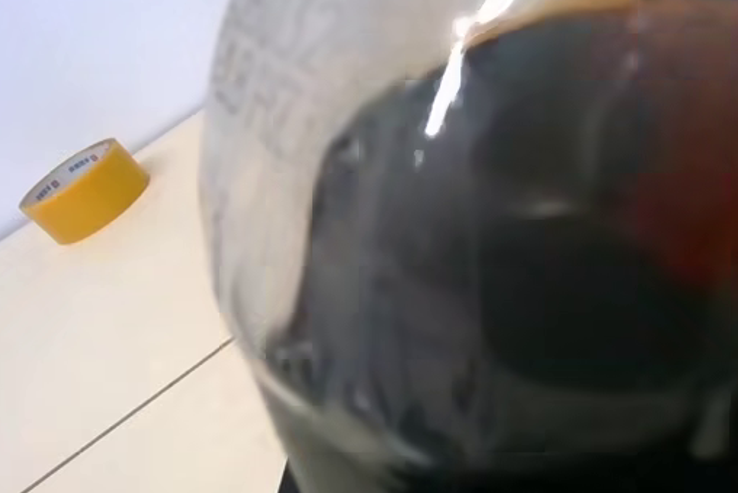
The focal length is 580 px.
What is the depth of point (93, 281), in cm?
39.7
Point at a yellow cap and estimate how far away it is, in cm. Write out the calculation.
Position in the image: (95, 185)
Endpoints: (44, 229), (130, 154)
Apparent span = √((130 - 44)² + (229 - 154)²) = 114 px
True span ≈ 8.8 cm
Distance = focal length · true span / apparent span = 580 · 8.8 / 114 = 44.8 cm
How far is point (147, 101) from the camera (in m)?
0.58
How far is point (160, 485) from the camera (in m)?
0.22
